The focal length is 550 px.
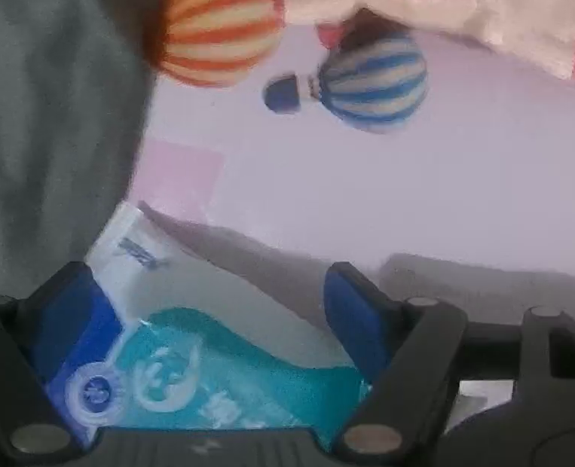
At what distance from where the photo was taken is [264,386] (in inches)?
5.17

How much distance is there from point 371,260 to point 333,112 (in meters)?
0.06

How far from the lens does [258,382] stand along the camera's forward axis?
13.2 cm

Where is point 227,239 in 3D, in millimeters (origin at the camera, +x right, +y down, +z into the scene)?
(-23, 2, 212)

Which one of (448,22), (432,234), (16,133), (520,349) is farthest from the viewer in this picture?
(16,133)

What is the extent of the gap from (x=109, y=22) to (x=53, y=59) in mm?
28

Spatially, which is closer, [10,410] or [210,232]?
[10,410]

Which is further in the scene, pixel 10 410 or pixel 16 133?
pixel 16 133

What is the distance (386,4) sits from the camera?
0.539 feet

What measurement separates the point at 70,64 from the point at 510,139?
169 mm

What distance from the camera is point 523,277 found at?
166 mm

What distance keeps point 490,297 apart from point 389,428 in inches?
4.55

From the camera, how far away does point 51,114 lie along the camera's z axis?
0.689 ft

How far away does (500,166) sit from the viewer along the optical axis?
0.17 meters

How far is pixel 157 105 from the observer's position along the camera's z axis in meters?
0.23

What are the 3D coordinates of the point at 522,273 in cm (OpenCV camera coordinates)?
(7.4, 1.5, 16.6)

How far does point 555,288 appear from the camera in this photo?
16.0cm

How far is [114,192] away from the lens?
0.733 ft

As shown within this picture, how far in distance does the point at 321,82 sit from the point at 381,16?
1.32 inches

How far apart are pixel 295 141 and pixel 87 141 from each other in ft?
0.28

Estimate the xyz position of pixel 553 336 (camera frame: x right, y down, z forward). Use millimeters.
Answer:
(45, 19, 87)

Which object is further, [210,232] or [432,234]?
[210,232]

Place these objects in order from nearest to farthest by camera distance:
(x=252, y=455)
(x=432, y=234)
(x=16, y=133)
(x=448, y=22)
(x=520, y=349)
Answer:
(x=252, y=455), (x=520, y=349), (x=448, y=22), (x=432, y=234), (x=16, y=133)
